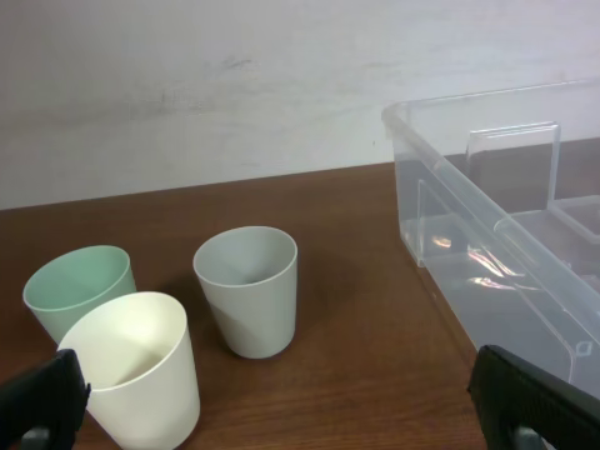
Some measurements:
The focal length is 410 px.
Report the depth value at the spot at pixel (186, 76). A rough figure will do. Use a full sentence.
The z-distance from the camera to the spot at pixel (186, 76) is 22 inches.

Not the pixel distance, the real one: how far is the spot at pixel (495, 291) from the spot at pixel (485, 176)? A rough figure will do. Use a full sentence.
The estimated distance from the spot at pixel (485, 176) to the spot at pixel (495, 291) is 9 inches.

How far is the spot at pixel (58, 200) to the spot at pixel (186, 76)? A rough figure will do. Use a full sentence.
The direct distance between the spot at pixel (58, 200) and the spot at pixel (186, 76) works out to 11 inches.

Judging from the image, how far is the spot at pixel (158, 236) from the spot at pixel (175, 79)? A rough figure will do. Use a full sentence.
A string stretched from the spot at pixel (158, 236) to the spot at pixel (175, 79) would measure 9 inches.

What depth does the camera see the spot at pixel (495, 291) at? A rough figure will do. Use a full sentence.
Judging by eye, the spot at pixel (495, 291) is 10 inches from the camera.

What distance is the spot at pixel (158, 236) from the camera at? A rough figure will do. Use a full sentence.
The estimated depth of the spot at pixel (158, 236) from the camera is 20 inches.

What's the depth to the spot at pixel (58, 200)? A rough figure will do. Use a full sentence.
From the lens, the spot at pixel (58, 200) is about 25 inches away.

